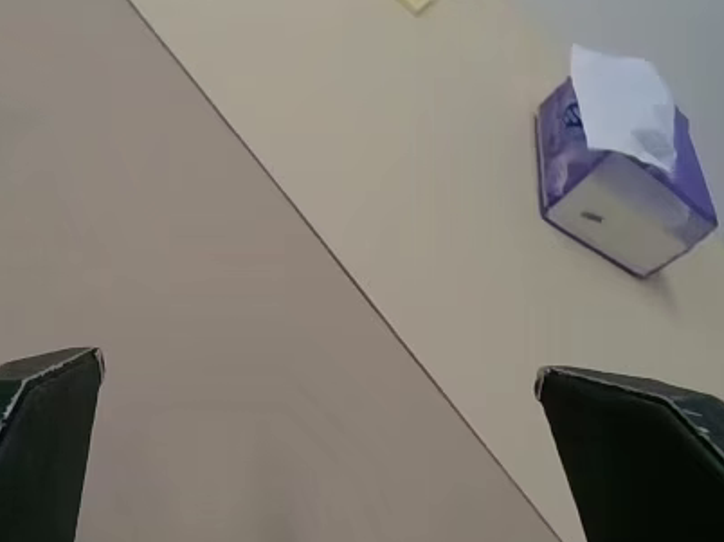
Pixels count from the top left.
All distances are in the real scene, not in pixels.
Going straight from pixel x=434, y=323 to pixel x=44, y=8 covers 0.226 m.
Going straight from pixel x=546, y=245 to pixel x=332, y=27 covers 0.187 m.
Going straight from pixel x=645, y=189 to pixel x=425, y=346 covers 0.196 m.
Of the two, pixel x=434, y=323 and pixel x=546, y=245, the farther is pixel x=546, y=245.
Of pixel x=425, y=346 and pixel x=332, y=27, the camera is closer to pixel x=425, y=346.
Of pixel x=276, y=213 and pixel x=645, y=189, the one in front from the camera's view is pixel x=276, y=213.
